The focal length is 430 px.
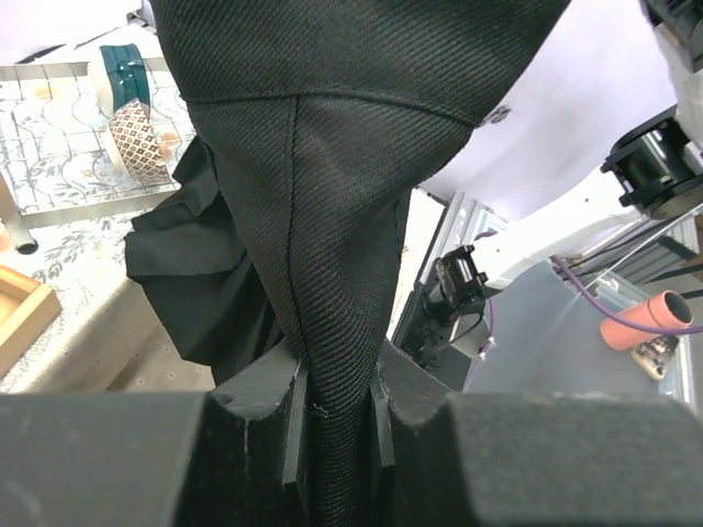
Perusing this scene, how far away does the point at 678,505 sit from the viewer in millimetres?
28

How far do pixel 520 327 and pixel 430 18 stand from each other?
2.507 ft

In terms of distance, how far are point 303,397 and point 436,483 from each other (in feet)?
0.141

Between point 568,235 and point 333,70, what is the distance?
0.506 m

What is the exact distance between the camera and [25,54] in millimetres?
715

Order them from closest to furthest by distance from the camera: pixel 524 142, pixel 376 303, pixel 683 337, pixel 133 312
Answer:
1. pixel 376 303
2. pixel 133 312
3. pixel 524 142
4. pixel 683 337

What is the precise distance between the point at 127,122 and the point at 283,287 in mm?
557

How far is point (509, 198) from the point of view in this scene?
0.856 meters

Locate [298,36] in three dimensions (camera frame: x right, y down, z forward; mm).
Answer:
(-8, -44, 81)

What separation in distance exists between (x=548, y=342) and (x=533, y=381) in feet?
0.315

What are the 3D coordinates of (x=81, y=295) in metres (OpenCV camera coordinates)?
(-0.334, 0.036, 0.546)

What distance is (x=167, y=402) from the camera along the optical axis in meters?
0.033

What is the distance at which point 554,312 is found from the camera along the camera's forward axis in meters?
0.812

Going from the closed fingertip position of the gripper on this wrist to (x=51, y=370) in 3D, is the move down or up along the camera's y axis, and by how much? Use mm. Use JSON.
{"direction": "down", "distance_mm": 64}

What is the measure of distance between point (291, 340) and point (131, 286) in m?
0.359

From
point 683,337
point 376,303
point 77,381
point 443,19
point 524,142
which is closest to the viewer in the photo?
point 443,19

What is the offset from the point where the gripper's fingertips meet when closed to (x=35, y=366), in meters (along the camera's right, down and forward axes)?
(-0.240, 0.060, 0.185)

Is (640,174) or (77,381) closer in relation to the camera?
(77,381)

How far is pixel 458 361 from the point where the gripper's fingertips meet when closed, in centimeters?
58.0

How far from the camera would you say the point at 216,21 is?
0.084m

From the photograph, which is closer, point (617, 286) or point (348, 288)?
point (348, 288)

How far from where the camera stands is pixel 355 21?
78 millimetres

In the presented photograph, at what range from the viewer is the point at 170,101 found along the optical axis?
0.755 metres

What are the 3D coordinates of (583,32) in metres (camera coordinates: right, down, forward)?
(0.332, -0.324, 0.586)

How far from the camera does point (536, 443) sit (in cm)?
3.1

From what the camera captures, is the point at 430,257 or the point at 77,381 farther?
the point at 430,257

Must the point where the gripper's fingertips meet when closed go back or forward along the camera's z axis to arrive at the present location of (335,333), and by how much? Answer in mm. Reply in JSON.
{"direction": "back", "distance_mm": 57}
